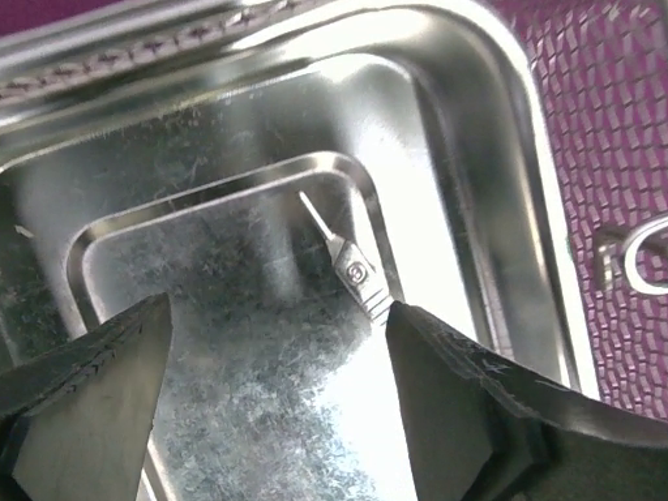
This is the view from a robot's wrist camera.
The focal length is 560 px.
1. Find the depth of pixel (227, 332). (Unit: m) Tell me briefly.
0.177 meters or so.
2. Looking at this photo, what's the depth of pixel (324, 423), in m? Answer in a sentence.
It's 0.186 meters away.
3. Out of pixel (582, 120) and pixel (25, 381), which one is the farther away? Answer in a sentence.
It would be pixel (582, 120).
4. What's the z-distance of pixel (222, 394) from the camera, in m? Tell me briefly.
Approximately 0.180 meters.
